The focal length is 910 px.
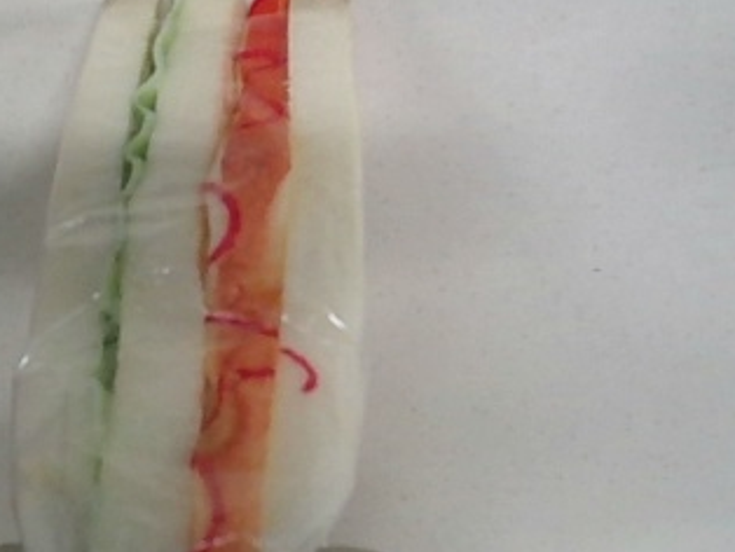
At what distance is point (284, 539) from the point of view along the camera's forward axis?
0.114m

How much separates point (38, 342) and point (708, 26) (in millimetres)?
152

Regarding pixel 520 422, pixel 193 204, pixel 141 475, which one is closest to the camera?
pixel 141 475

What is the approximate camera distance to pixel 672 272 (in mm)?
209

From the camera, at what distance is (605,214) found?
0.205m

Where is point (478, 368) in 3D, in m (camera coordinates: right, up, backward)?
(0.024, -0.020, -0.210)

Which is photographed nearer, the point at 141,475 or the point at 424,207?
the point at 141,475

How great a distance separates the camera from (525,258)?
0.672 feet

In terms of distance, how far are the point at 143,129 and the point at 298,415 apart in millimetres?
54

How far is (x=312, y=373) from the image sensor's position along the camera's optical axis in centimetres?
12.5

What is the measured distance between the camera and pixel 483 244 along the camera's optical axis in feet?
0.667

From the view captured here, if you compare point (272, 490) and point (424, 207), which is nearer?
point (272, 490)

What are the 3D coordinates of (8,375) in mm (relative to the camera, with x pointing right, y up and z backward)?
(-81, -23, -197)

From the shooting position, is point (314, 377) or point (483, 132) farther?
point (483, 132)

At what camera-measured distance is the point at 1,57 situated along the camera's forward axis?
18.2cm

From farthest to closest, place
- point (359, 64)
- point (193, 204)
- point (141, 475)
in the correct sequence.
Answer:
point (359, 64)
point (193, 204)
point (141, 475)

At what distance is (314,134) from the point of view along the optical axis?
0.144 metres

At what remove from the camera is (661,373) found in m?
0.214

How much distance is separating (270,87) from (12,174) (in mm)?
72

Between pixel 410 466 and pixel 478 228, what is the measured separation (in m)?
0.057

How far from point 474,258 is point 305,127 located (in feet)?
0.232

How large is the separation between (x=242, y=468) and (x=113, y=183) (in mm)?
50

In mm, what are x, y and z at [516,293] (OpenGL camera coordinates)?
(32, -4, -207)
